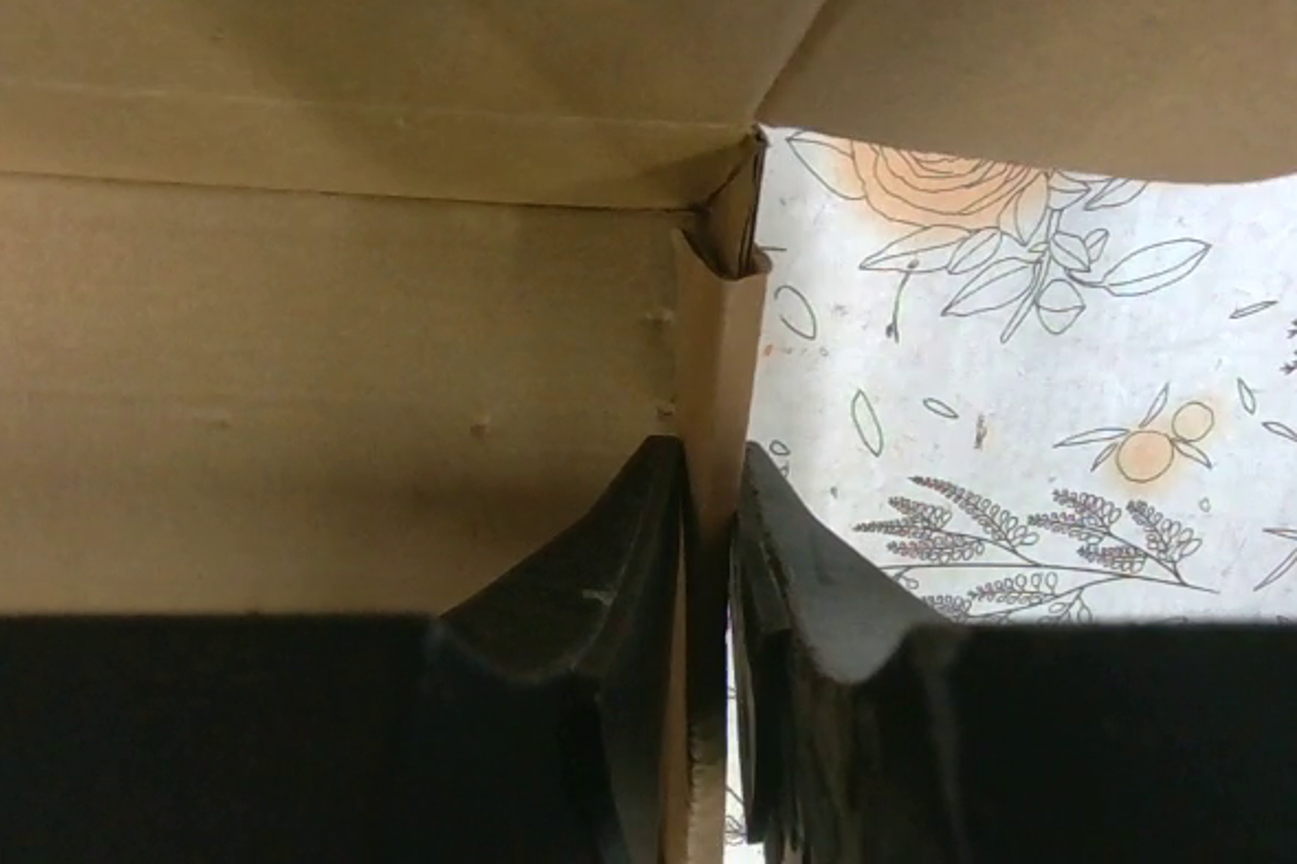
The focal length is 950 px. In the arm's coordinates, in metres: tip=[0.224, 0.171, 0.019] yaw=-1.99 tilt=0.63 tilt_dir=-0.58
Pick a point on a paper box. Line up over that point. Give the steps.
Paper box: pixel (126, 403)
Spot straight below the gripper: (691, 425)
Offset right in the picture ≈ -0.094 m
Offset up in the picture ≈ 0.007 m
Picture right, in the arm's axes = (cos(yaw), sin(yaw)) = (cos(-1.99), sin(-1.99)) = (-0.407, -0.913)
Picture up, in the arm's axes = (-sin(yaw), cos(yaw)) = (0.913, -0.407)
Move = offset right × picture right + offset up × picture up = -0.094 × (-0.407, -0.913) + 0.007 × (0.913, -0.407) = (0.045, 0.083) m
Goal = tip + move = (0.224, 0.171) + (0.045, 0.083) = (0.269, 0.254) m
Distance to move = √(0.045² + 0.083²) = 0.094 m
Lined up to begin with (within 0.02 m)? 0.094 ≥ 0.02, so no
